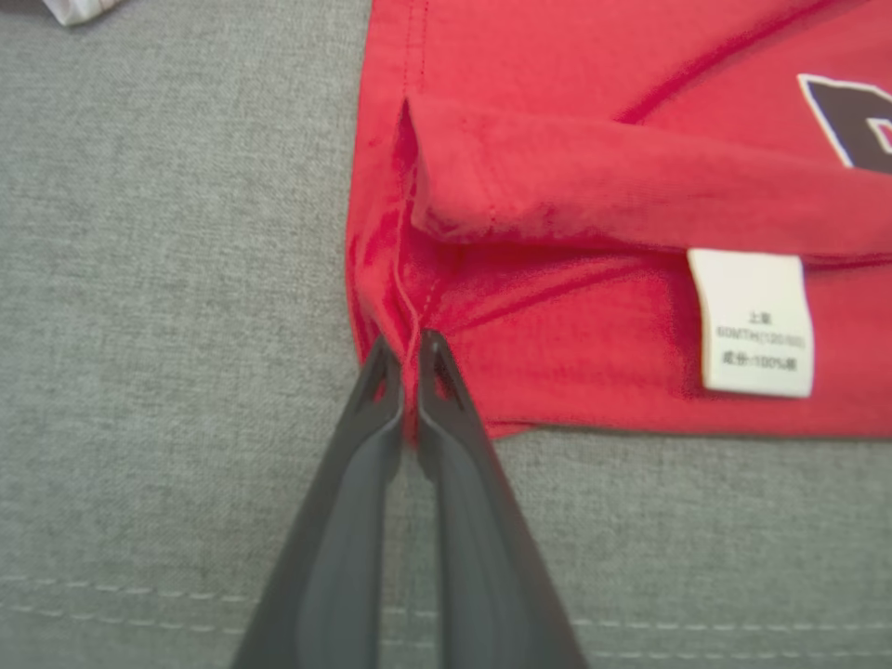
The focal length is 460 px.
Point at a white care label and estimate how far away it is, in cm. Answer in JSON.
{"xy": [756, 323], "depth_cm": 9.4}
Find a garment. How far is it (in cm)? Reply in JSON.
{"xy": [600, 136], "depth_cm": 9.9}
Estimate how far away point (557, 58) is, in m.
0.133
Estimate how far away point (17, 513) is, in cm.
8.9
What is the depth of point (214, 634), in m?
0.088
